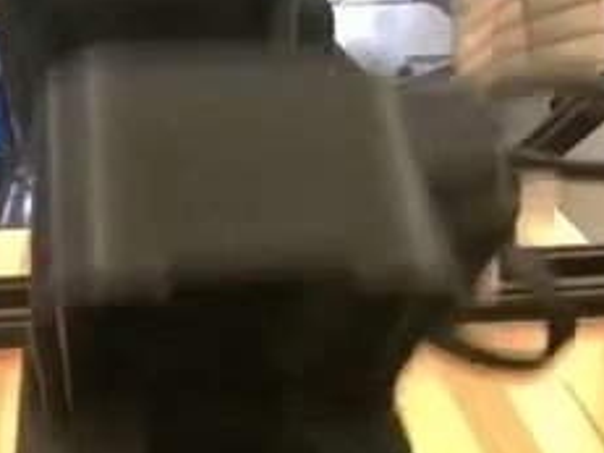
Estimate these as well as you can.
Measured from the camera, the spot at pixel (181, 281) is 89 millimetres away.
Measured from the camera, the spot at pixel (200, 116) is 100 millimetres away.
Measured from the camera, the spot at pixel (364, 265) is 93 millimetres away.
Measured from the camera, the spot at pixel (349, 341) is 101 millimetres away.
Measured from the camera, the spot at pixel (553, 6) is 2940 millimetres away.
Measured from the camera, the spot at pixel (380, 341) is 100 millimetres away.
